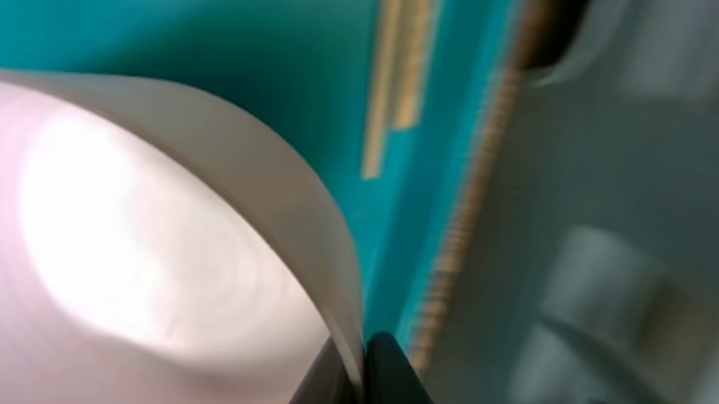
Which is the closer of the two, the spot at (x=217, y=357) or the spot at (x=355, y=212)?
The spot at (x=217, y=357).
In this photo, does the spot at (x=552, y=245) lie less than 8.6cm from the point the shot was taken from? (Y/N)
N.
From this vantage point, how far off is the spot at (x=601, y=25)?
14.5cm.
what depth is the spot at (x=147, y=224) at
13.6cm.
